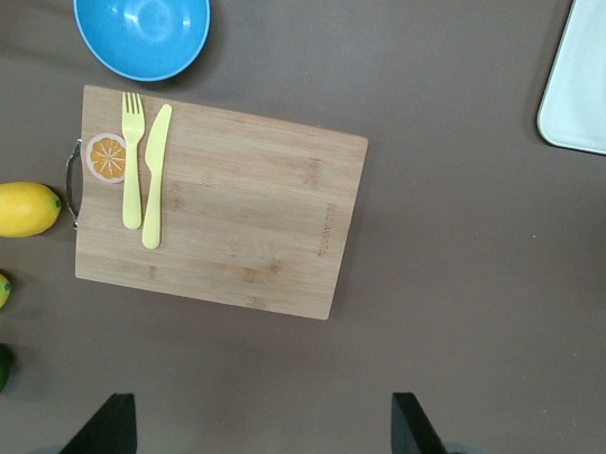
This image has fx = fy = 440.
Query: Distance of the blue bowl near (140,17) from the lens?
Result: 472 millimetres
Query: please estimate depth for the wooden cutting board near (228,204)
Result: 522 millimetres
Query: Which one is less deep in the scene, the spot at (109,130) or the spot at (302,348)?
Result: the spot at (109,130)
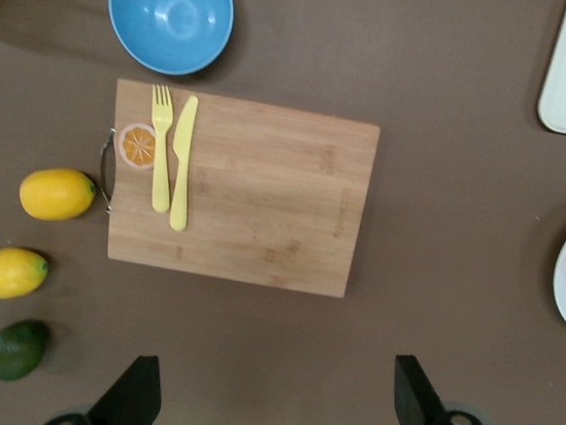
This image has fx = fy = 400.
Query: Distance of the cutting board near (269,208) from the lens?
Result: 524 millimetres
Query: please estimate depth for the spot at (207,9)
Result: 472 millimetres
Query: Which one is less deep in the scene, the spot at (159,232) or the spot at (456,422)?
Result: the spot at (456,422)
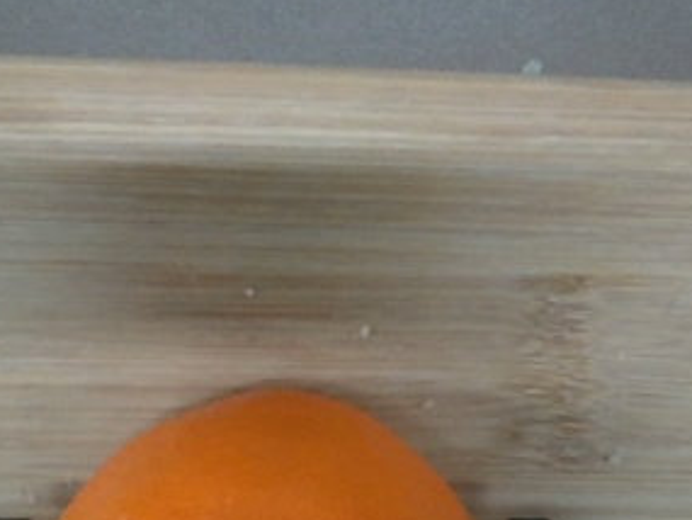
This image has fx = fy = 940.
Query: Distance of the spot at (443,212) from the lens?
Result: 166 millimetres
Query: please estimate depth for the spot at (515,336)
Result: 171 millimetres
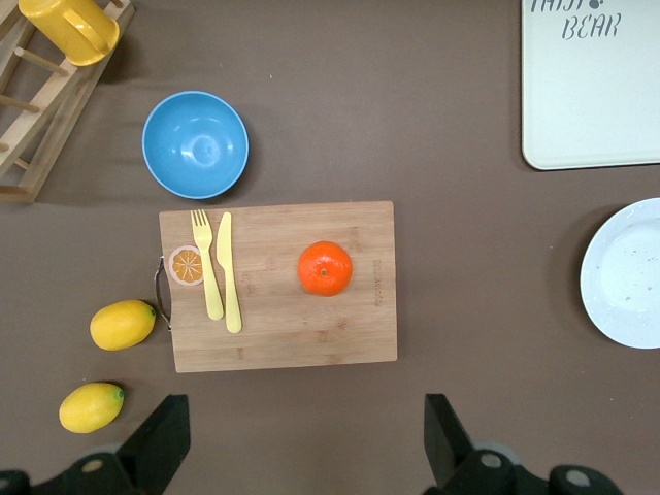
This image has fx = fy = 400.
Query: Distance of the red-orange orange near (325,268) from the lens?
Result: 515 millimetres
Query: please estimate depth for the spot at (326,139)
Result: 564 millimetres
